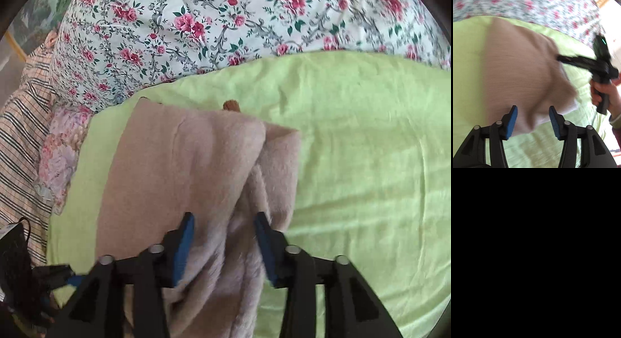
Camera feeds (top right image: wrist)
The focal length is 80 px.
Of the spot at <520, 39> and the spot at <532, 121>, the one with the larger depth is the spot at <520, 39>.
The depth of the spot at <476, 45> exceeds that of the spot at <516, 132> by 2 cm.
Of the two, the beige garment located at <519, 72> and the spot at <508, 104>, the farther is the beige garment located at <519, 72>.
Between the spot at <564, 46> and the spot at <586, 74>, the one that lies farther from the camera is the spot at <586, 74>.
